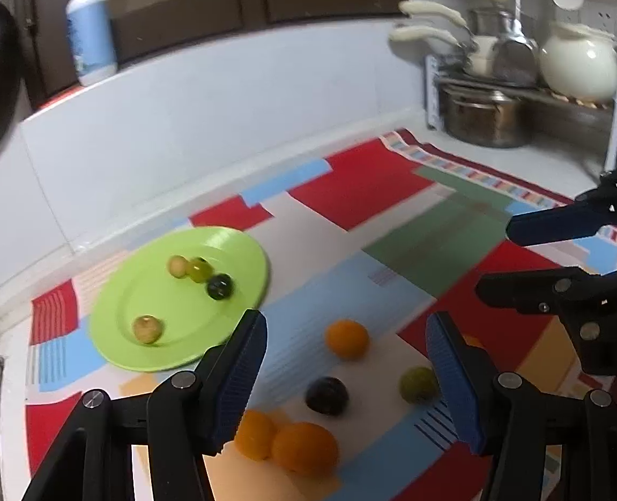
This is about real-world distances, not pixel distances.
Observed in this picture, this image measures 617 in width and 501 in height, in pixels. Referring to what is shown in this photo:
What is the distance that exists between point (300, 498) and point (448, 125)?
2.197 ft

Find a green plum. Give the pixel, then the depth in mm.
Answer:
(417, 384), 201 mm

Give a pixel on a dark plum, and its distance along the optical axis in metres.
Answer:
(327, 395), 0.207 metres

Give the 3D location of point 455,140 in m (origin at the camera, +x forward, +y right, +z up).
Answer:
(0.589, 0.293, 0.221)

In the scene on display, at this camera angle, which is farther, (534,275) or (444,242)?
(444,242)

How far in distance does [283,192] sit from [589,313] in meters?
0.457

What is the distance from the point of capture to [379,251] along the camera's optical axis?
355mm

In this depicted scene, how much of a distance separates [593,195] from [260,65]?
0.452 metres

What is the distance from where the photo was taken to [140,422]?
6.7 centimetres

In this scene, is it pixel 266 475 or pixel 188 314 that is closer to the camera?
pixel 266 475

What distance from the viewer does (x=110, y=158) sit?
37.5cm

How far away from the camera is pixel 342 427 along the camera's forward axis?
0.208 meters

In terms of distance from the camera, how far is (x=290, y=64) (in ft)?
1.481

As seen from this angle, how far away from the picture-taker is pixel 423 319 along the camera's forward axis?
271 millimetres

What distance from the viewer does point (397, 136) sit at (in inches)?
23.11

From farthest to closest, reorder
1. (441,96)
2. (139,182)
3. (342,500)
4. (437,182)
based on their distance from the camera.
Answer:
(441,96) → (437,182) → (139,182) → (342,500)

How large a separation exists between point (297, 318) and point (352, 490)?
0.164m

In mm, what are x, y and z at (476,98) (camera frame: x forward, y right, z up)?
(489, 298, 273)

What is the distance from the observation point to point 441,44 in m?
0.580
